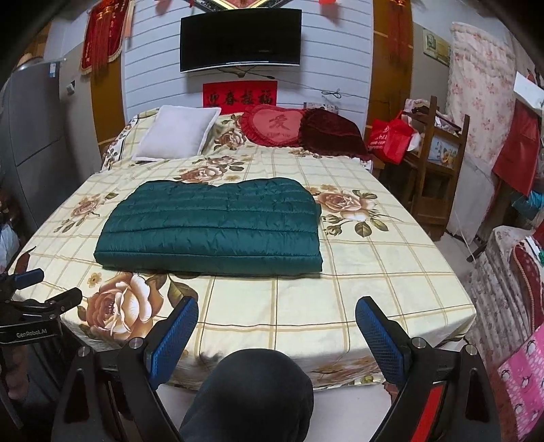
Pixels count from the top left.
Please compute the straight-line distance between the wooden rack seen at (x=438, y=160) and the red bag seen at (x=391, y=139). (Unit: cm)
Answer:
approx. 32.8 centimetres
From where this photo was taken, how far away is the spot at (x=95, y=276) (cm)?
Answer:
approx. 33.1 centimetres
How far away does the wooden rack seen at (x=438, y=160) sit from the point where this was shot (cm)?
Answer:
approx. 90.5 centimetres
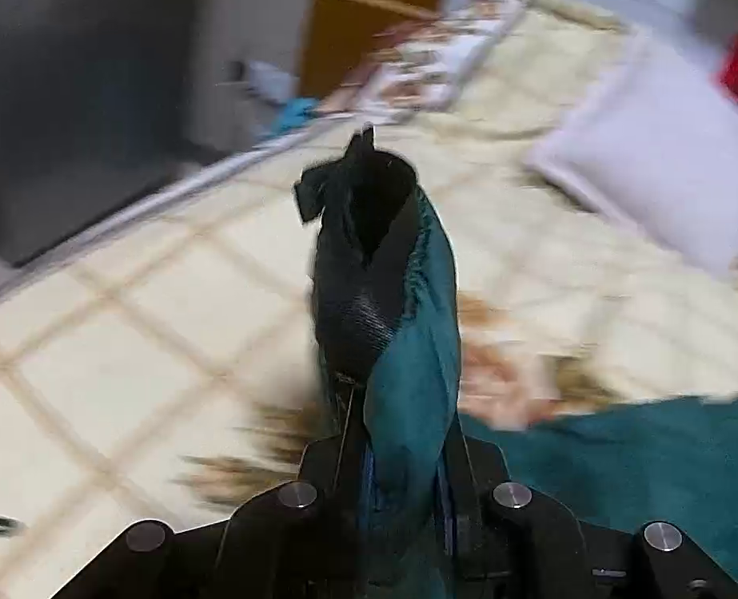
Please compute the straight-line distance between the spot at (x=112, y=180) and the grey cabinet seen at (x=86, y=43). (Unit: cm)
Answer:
approx. 41.6 centimetres
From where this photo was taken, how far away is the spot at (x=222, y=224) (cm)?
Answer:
approx. 38.1 centimetres
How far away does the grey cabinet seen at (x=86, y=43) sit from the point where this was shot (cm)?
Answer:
approx. 78.0 centimetres
